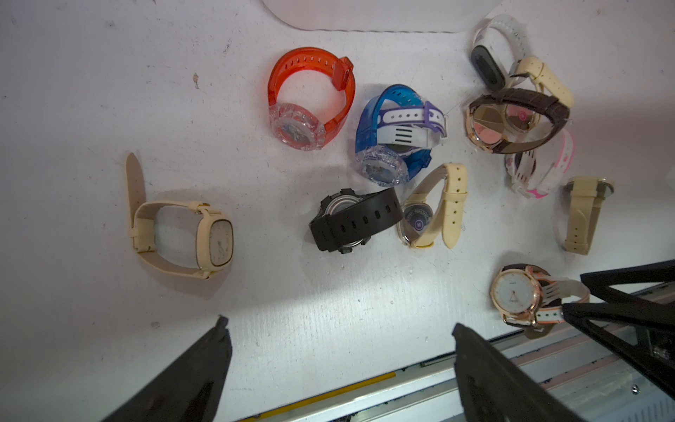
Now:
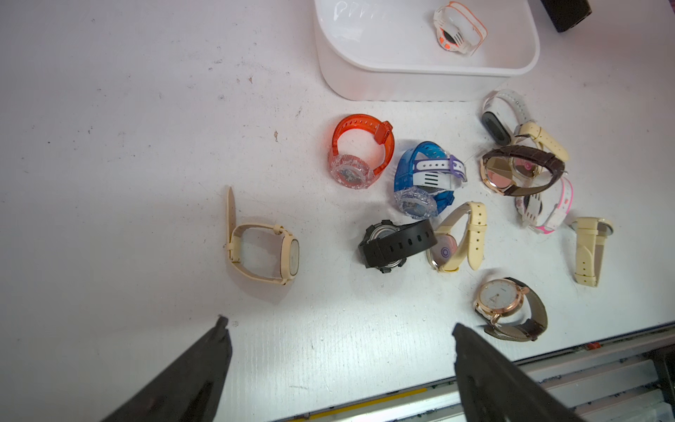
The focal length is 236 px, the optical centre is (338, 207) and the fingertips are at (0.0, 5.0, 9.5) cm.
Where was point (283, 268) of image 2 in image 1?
[201, 259]
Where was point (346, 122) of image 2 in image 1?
[291, 60]
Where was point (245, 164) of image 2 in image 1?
[153, 121]
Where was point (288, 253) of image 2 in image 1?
[207, 240]
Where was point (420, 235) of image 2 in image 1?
[379, 211]
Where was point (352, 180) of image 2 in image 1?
[299, 139]
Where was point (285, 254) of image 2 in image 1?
[203, 240]
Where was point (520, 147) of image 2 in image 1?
[516, 90]
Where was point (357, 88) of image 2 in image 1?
[306, 12]
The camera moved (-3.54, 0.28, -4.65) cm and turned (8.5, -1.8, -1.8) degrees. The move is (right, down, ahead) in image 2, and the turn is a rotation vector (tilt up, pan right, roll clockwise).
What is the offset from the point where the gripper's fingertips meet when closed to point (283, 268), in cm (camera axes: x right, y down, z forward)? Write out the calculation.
Match in image 1: (201, 259)
Lens distortion: small
Without the rotation = (201, 259) rotated by (-8.5, 1.8, 1.8) degrees = (203, 291)
Parallax in x = 203 − 283 = -80 px
Pixels from centre = 203 − 338 = -135 px
Depth = (focal length × move right − pixels from centre × move ahead) ÷ parallax = (236 × (-3.54) − (-135) × (-4.65)) ÷ (-80) = (-835.44 − 627.75) ÷ (-80) = -1463.19 ÷ (-80) = 18.3 cm
Right of the camera ≈ -4.2 cm
Down from the camera ≈ 4.4 cm
From the fingertips = (right, down, depth) − fingertips = (-4.2, 4.4, 18.3) − (0.0, 5.0, 9.5) = (-4.2, -0.6, 8.8) cm
Would the fingertips close on that exact spot? no
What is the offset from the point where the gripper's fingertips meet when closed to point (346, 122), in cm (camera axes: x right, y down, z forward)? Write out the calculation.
Match in image 1: (291, 60)
Lens distortion: small
Without the rotation = (291, 60) rotated by (-8.5, 1.8, 1.8) degrees = (306, 104)
Parallax in x = 306 − 346 = -40 px
Pixels from centre = 306 − 338 = -32 px
Depth = (focal length × move right − pixels from centre × move ahead) ÷ parallax = (236 × (-3.54) − (-32) × (-4.65)) ÷ (-40) = (-835.44 − 148.8) ÷ (-40) = -984.24 ÷ (-40) = 24.6 cm
Right of the camera ≈ 0.8 cm
Down from the camera ≈ -8.3 cm
From the fingertips = (right, down, depth) − fingertips = (0.8, -8.3, 24.6) − (0.0, 5.0, 9.5) = (0.8, -13.3, 15.1) cm
Would the fingertips close on that exact spot? no
